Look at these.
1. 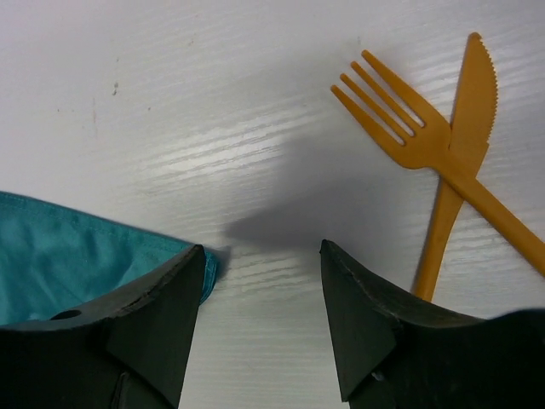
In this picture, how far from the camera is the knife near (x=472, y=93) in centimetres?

12.1 centimeters

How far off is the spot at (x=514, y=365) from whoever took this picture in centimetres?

3.5 centimeters

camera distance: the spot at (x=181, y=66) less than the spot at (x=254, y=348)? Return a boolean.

true

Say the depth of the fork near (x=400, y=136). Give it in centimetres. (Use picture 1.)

13.1 centimeters

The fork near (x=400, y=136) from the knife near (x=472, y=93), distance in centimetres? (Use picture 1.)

2.8 centimeters

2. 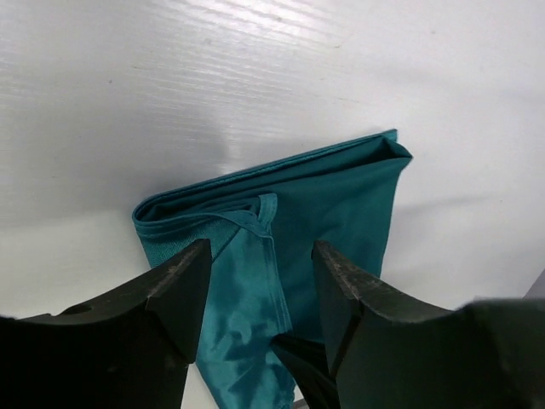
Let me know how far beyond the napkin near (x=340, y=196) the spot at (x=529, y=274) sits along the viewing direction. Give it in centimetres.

31.6 centimeters

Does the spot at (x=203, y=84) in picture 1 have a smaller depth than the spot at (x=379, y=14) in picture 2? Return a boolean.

true

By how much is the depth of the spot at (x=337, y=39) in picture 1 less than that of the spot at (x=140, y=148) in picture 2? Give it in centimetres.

2.2 centimeters

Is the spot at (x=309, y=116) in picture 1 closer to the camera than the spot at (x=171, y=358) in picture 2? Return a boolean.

false

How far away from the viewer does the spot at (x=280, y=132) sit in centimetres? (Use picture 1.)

14.2 centimeters

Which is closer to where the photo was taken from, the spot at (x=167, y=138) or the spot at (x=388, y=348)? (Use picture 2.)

the spot at (x=388, y=348)

